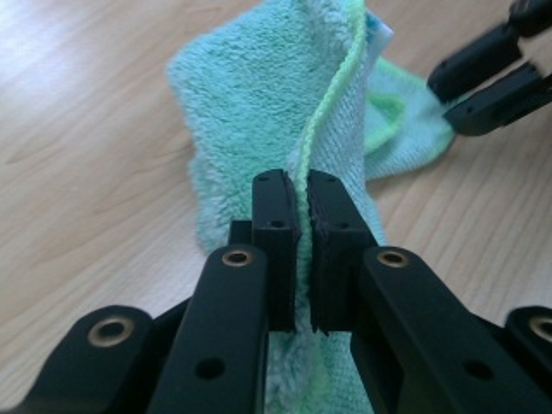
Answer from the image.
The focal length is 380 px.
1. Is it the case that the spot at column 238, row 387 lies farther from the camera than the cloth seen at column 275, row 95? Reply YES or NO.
NO.
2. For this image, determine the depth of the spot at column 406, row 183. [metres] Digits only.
0.190
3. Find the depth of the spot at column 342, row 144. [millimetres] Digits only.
143
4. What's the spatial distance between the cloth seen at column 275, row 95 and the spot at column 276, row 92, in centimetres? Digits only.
0.2
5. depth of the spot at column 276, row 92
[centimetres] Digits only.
17.2
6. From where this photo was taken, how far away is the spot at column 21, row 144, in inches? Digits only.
7.5
